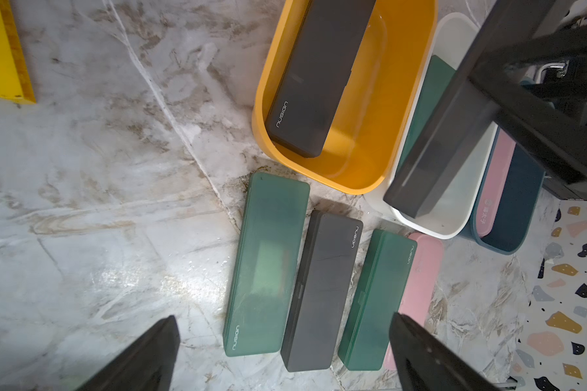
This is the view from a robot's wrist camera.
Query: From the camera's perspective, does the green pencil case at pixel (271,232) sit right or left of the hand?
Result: Left.
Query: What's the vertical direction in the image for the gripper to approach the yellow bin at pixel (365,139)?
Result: Up.
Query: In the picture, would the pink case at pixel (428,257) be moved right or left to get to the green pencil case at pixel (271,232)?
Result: Left.
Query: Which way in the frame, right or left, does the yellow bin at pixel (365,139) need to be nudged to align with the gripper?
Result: Left.
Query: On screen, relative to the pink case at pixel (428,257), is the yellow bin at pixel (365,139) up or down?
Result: Up.
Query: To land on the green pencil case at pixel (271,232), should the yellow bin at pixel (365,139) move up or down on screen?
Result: Down.
